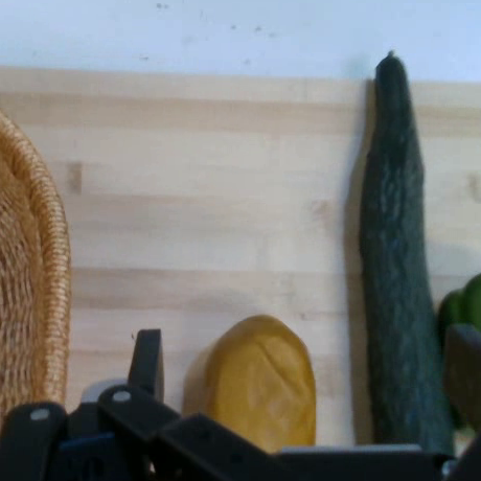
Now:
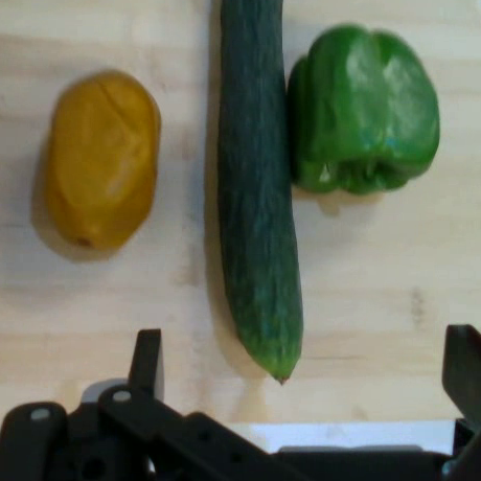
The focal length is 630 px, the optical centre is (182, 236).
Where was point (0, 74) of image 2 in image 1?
[142, 309]
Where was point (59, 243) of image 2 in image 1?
out of view
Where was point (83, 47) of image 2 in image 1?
[220, 278]
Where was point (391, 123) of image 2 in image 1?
out of view
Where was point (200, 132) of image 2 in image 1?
[344, 365]
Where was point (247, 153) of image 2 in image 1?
[409, 406]
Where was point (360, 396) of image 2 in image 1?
out of view
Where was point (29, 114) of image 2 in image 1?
[172, 351]
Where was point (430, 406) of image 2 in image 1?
out of view
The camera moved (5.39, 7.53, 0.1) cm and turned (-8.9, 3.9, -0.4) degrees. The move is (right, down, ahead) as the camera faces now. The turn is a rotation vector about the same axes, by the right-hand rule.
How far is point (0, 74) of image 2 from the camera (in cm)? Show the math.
In image 1: (142, 309)
Lens distortion: small
Corrected for the turn = (142, 309) rotated by (8.9, -3.9, 0.4) degrees = (99, 210)
Disparity in y = 210 - 74 = 136 px
Pixels from centre = 210 - 236 = -26 px
Depth = (focal length * move down - pixels from centre * move ahead) / disparity = (630 * 7.53 - (-26) * 0.1) / 136 = (4743.9 - (-2.6)) / 136 = 4746.5 / 136 = 34.9 cm
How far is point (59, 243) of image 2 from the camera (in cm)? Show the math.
In image 1: out of view, so can't triangulate
Estimated depth ≈ 32.9 cm
